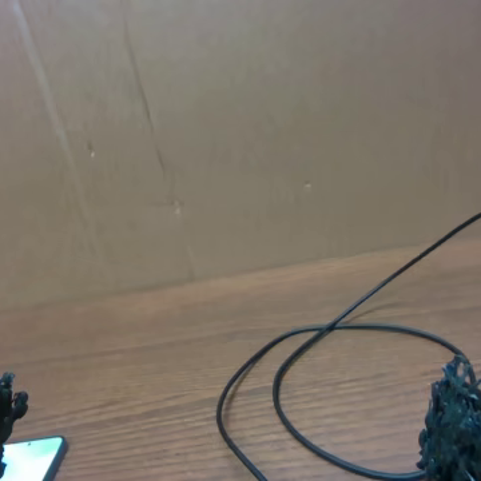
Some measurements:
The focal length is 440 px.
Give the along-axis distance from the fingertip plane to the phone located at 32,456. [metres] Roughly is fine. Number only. 0.20
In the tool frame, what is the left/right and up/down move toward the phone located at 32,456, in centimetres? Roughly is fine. 17 left, then 27 down
